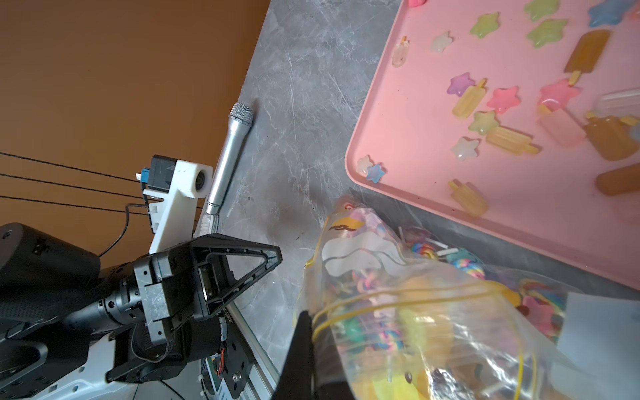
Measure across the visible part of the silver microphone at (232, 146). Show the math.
Real size ≈ 23.2 cm
Opposite edges: (215, 214), (244, 104)
Apparent size = √((244 - 215)² + (214 - 104)²) = 114 px
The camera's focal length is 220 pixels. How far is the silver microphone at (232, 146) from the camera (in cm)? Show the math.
Distance from the camera = focal length · real size / apparent size = 220 · 23.2 / 114 = 44.8 cm
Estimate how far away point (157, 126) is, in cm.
51.0
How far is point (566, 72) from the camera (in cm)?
16.9
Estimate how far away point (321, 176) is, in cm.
32.3
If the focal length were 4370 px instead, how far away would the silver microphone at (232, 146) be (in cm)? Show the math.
Distance from the camera = focal length · real size / apparent size = 4370 · 23.2 / 114 = 889.3 cm
